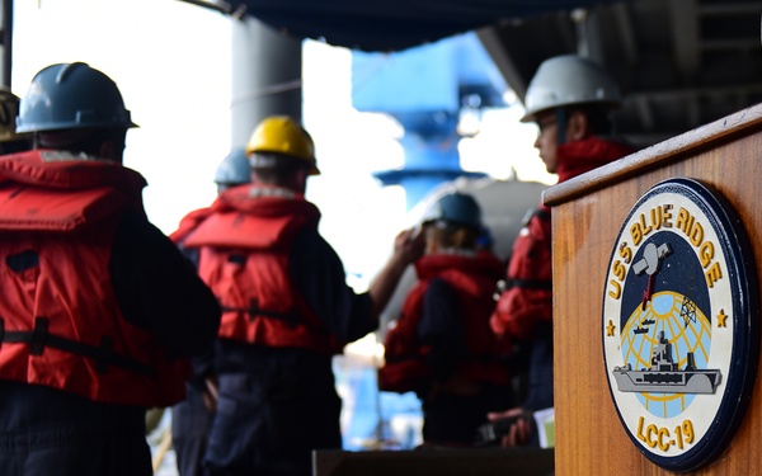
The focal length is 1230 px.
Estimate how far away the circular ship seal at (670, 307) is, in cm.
159.1
